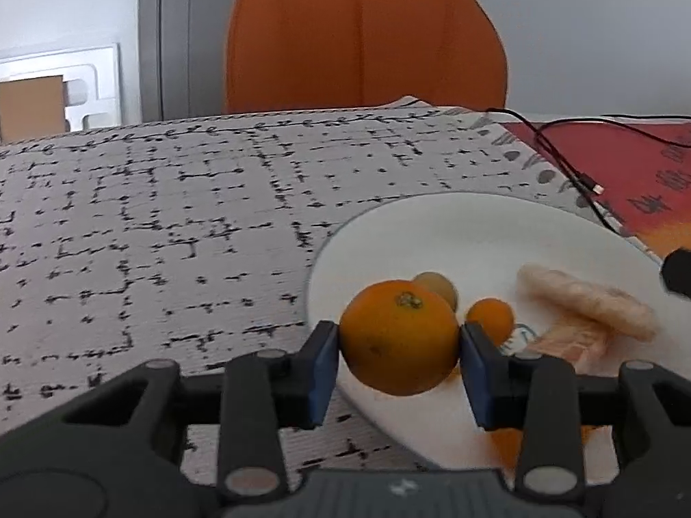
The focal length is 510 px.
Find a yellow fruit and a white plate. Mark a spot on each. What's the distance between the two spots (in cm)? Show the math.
Yellow fruit: pixel (397, 330), depth ≈ 12.6 cm
White plate: pixel (473, 238), depth ≈ 30.2 cm
Gap in the image plane ≈ 4.6 cm
Depth gap = 30.2 − 12.6 = 17.6 cm
Distance = √(gap in the image plane² + depth gap²) = √(4.6² + 17.6²) = 18.2 cm
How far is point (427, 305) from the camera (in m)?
0.132
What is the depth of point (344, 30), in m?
0.740
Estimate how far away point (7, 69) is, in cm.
118.7
